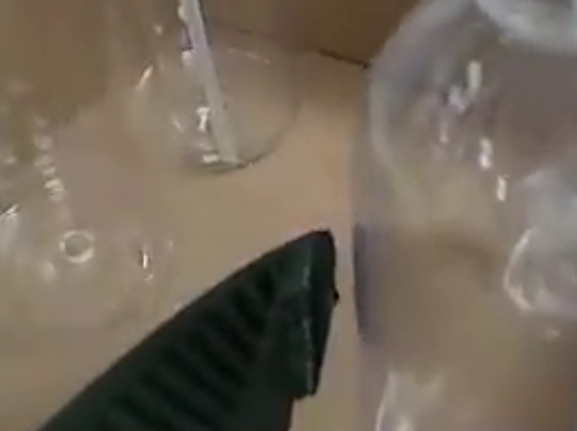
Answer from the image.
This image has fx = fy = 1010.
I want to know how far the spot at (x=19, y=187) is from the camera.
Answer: approx. 22.1 centimetres
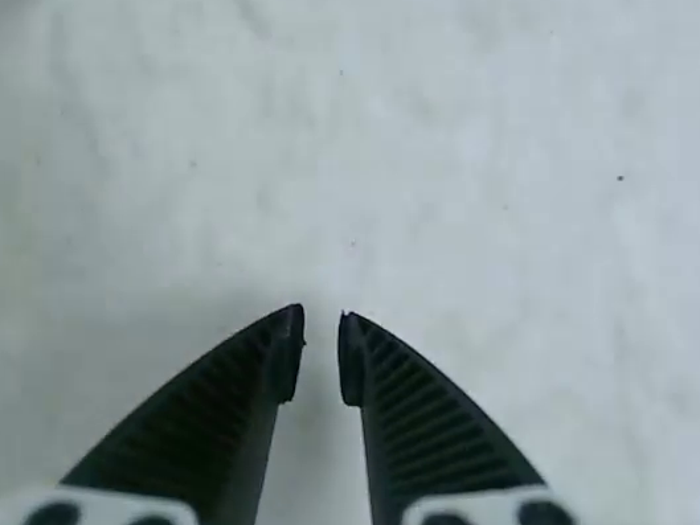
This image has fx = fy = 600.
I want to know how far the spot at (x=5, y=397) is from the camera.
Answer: approx. 14.4 centimetres
